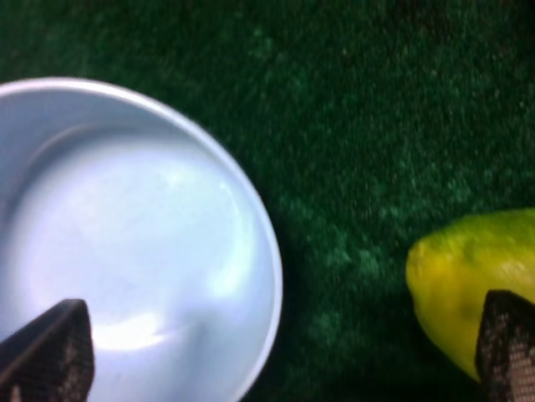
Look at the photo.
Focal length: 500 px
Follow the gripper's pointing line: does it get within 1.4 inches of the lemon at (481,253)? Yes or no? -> No
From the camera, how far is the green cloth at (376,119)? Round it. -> 7 inches
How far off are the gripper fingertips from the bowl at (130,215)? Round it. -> 4 inches
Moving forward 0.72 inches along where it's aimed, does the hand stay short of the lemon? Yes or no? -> Yes
